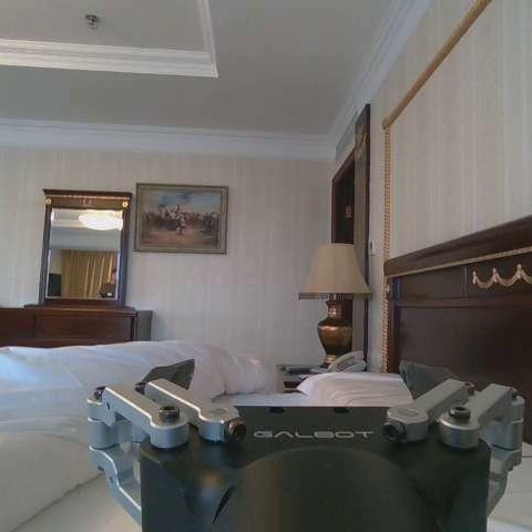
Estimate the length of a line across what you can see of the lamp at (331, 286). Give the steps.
True size ≈ 52.4 cm
Endpoints: (317, 249), (351, 337)
Size in the image = √((351 − 317)² + (337 − 249)²) = 94 px
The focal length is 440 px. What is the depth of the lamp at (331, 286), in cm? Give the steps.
Distance from the camera = focal length × true size / size in the image = 440 × 52.4 / 94 = 245.3 cm
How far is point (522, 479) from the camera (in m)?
0.686
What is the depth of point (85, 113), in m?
3.381
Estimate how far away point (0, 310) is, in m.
3.038
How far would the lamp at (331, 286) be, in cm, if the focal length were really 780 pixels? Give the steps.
Distance from the camera = focal length × true size / size in the image = 780 × 52.4 / 94 = 434.8 cm
